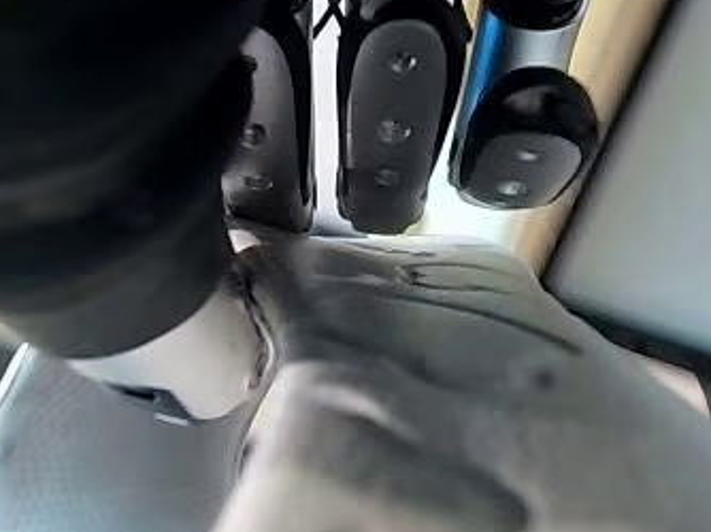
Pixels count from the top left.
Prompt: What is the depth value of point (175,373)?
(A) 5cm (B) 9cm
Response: (B)

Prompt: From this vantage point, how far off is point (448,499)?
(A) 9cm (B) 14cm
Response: (A)

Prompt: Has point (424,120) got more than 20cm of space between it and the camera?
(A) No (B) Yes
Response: (A)

